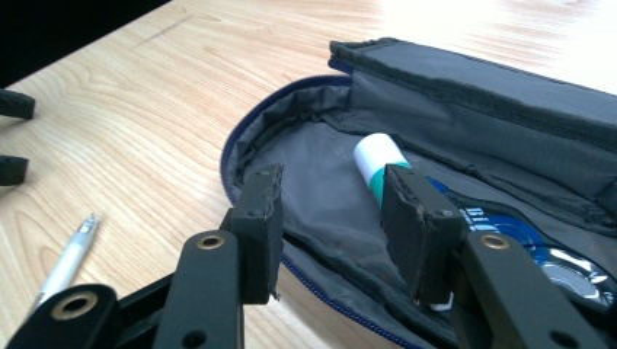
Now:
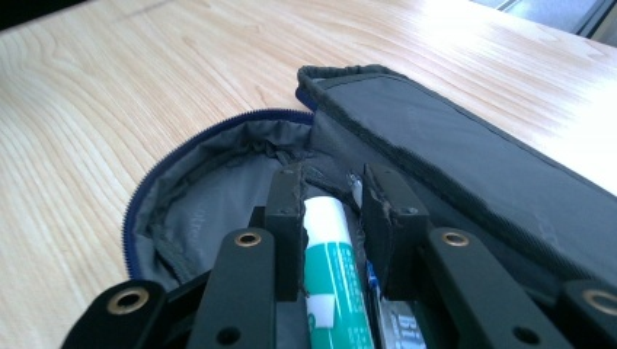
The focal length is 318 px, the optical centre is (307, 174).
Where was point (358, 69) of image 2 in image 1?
[372, 42]
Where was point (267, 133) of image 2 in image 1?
[312, 99]
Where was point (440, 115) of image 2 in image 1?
[455, 62]
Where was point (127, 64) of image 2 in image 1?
[160, 77]
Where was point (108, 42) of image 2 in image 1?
[136, 63]
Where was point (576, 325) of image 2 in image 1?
on the gripper
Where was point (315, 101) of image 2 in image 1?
[350, 64]
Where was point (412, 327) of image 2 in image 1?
[479, 215]
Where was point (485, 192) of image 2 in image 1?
[514, 98]
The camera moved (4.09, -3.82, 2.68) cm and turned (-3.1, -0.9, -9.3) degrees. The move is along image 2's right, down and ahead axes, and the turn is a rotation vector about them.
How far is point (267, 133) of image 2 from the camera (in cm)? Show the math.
Same point in image 1: (312, 99)
Lens distortion: small
With the camera's turn undone = (312, 99) rotated by (3.1, 0.9, 9.3) degrees = (331, 83)
Parallax in x = 331 − 267 = 64 px
Pixels from centre = 331 − 307 = 24 px
Depth = (focal length × move right − pixels from centre × move ahead) ÷ parallax = (318 × 4.09 − 24 × 2.68) ÷ 64 = (1300.62 − 64.32) ÷ 64 = 1236.3 ÷ 64 = 19.3 cm
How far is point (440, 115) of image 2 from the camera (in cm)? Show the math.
Same point in image 1: (455, 62)
Lens distortion: small
With the camera's turn undone = (455, 62) rotated by (3.1, 0.9, 9.3) degrees = (482, 68)
Parallax in y = 68 − 115 = -47 px
Pixels from centre = 68 − 174 = -106 px
Depth = (focal length × move down − pixels from centre × move ahead) ÷ parallax = (318 × (-3.82) − (-106) × 2.68) ÷ (-47) = (-1214.76 − (-284.08)) ÷ (-47) = -930.68 ÷ (-47) = 19.8 cm
